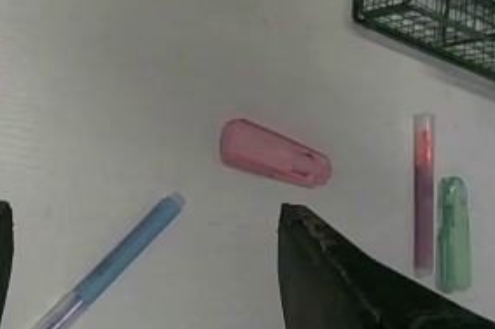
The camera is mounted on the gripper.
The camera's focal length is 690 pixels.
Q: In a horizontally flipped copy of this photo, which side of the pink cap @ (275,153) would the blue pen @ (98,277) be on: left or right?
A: right
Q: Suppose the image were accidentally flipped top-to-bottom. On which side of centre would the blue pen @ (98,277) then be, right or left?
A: left
